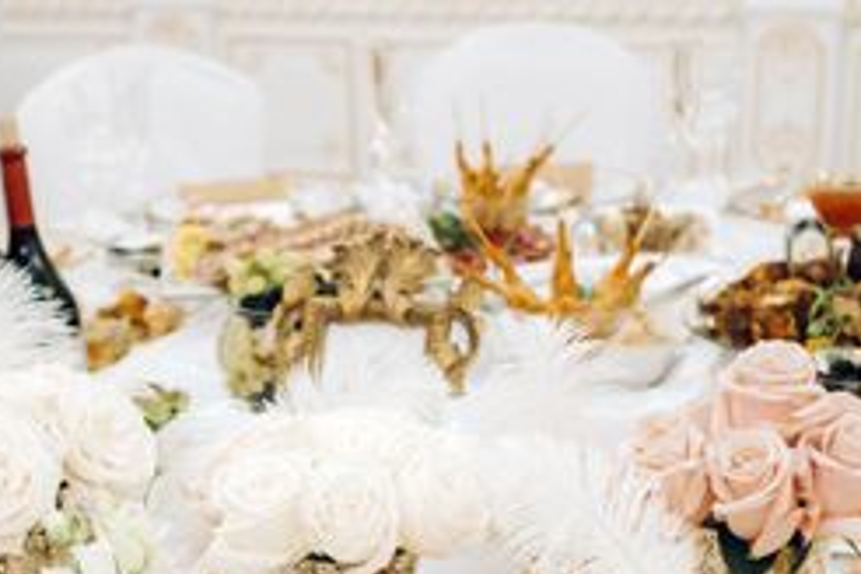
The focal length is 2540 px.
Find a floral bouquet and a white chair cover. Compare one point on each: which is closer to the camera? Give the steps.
Floral bouquet: pixel (775, 484), depth ≈ 188.9 cm
White chair cover: pixel (544, 99), depth ≈ 406.7 cm
Compare the depths: 188.9 < 406.7
Answer: floral bouquet
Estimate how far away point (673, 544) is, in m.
1.913
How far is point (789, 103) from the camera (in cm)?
515.3
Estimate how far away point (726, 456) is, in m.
1.903
